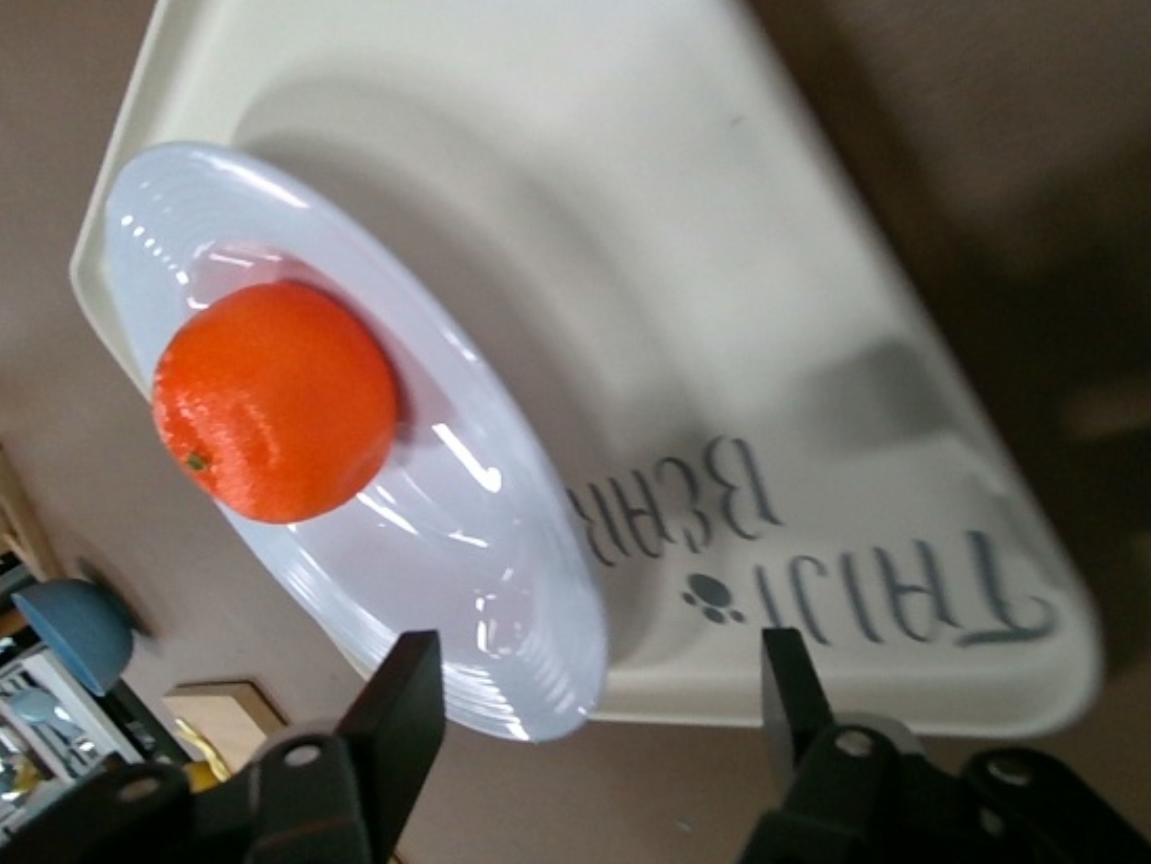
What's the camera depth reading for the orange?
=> around 228 mm
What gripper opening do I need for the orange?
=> around 70 mm
